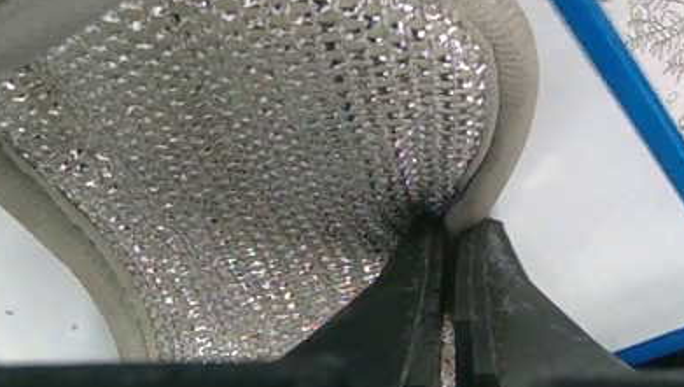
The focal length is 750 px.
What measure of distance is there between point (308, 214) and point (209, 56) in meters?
0.04

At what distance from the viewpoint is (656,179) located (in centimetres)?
13.1

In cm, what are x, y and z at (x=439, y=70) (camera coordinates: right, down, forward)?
(1.6, -2.0, 11.9)

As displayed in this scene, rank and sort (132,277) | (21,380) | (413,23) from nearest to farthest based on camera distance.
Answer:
(21,380) < (413,23) < (132,277)

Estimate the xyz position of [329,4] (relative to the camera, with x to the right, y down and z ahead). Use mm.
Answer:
(-2, -29, 115)

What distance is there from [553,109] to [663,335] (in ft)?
0.22

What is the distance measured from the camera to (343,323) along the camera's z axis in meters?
0.09

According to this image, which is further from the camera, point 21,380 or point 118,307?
point 118,307

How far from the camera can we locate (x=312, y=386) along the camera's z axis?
0.04 m

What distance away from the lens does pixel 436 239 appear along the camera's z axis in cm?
12.5

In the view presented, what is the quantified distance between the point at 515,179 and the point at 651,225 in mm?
29

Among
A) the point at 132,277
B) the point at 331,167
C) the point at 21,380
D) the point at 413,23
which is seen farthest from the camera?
the point at 132,277

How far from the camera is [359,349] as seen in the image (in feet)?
0.27

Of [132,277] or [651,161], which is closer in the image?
[651,161]

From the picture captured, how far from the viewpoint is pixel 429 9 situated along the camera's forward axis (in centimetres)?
11.3

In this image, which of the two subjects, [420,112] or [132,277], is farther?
[132,277]

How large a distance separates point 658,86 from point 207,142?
27.4 cm

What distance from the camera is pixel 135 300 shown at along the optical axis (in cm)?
16.4

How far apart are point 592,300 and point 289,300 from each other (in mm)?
63

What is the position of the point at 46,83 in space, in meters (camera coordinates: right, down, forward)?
(-0.048, -0.019, 0.134)

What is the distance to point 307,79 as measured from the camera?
4.89 inches

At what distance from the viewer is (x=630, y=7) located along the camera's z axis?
32.6 cm
